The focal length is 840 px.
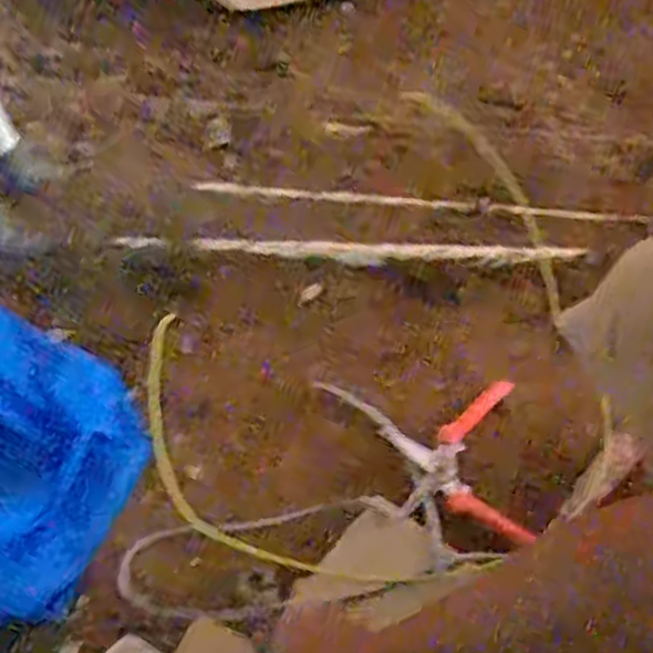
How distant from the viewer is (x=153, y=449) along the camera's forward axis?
759mm

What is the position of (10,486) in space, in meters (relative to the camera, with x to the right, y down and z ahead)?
(-0.253, 0.132, 0.707)

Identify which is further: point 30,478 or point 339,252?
point 339,252

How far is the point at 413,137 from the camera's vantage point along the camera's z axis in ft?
2.751

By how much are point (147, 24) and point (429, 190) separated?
0.321 meters

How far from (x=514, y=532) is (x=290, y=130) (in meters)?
0.479

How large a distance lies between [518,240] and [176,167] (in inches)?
14.85

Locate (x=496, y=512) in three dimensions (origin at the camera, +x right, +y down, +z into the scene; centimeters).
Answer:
(14.5, 15.9, 69.6)

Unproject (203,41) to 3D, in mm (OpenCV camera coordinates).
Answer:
(-114, -269, 869)

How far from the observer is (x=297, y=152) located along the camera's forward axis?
932 mm

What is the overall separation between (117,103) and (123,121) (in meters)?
0.018

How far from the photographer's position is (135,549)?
684 millimetres

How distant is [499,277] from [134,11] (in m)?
0.436

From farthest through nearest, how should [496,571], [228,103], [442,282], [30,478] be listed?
1. [228,103]
2. [442,282]
3. [30,478]
4. [496,571]

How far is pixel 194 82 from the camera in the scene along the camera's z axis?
0.920 meters

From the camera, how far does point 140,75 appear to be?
93.0 centimetres

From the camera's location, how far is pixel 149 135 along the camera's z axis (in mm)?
955

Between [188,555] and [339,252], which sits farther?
[339,252]

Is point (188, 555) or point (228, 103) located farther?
point (228, 103)

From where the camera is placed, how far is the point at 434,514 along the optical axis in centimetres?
69.1

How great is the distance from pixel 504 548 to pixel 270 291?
355mm

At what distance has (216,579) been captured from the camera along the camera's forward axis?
671mm

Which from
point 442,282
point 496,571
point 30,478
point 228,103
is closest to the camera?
point 496,571
